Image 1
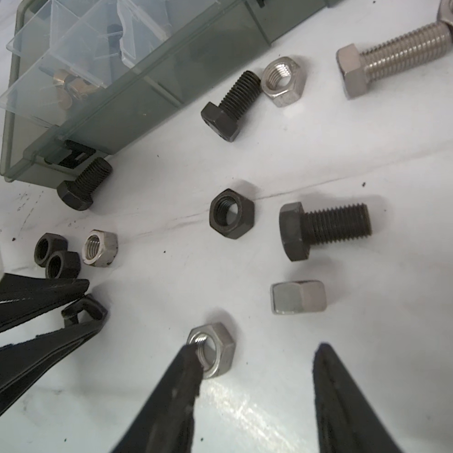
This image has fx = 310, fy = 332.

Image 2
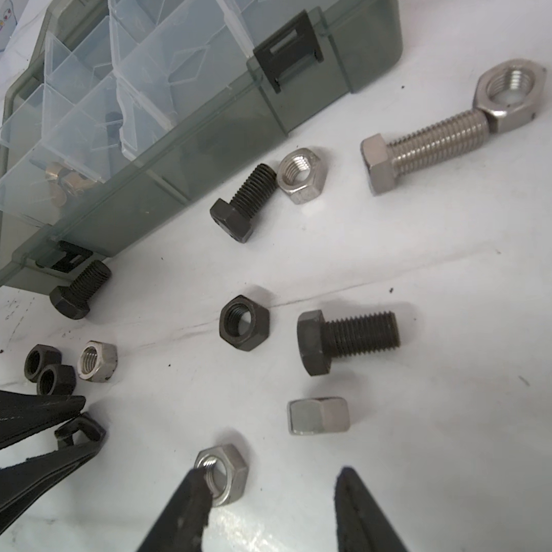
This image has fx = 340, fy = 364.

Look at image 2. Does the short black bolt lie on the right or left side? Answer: right
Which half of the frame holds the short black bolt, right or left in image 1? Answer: right
